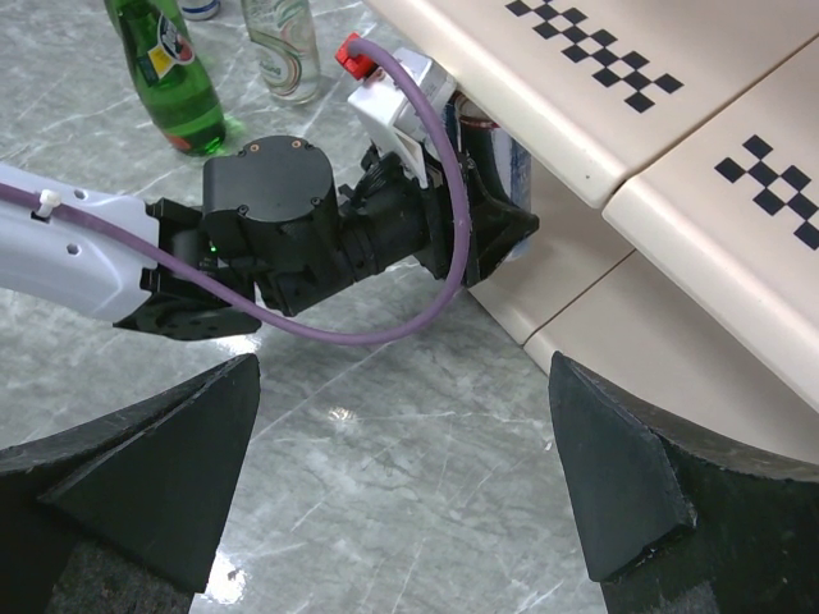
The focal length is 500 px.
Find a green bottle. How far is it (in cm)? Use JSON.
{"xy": [172, 82], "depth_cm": 44.8}
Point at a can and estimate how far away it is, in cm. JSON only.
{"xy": [502, 160], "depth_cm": 36.4}
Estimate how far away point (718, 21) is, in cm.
30.3
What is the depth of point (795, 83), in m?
0.283
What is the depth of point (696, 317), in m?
0.444
